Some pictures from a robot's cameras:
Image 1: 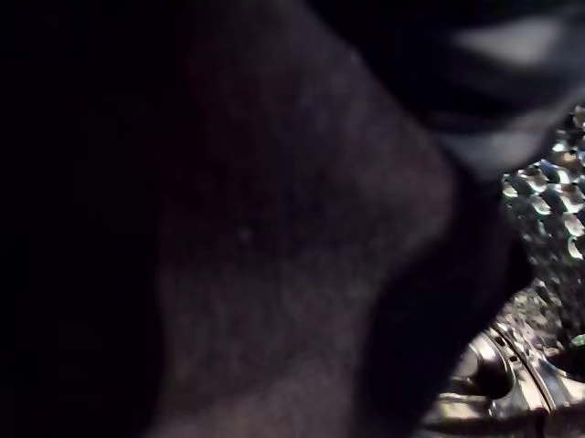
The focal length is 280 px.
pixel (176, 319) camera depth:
0.04m
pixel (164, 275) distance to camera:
0.04m
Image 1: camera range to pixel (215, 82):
0.04m
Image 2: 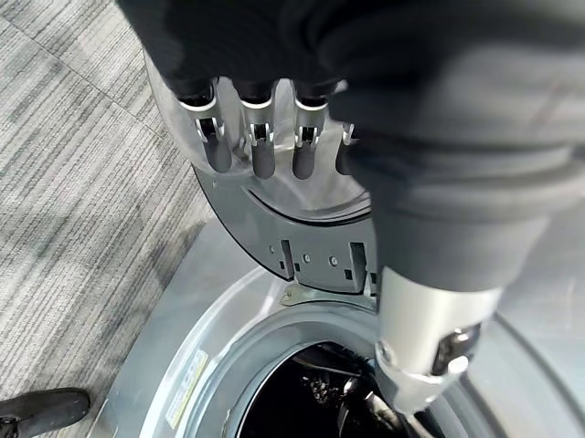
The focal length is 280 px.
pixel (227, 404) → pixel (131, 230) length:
0.37m
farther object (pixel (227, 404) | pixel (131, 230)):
pixel (131, 230)
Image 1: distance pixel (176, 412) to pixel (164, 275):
0.02m
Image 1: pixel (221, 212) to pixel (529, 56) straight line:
0.06m
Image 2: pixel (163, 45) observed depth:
0.06m
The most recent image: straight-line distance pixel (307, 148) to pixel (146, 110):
0.54m
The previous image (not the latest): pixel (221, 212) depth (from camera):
0.05m
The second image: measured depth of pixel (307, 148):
0.16m
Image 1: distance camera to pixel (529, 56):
0.05m
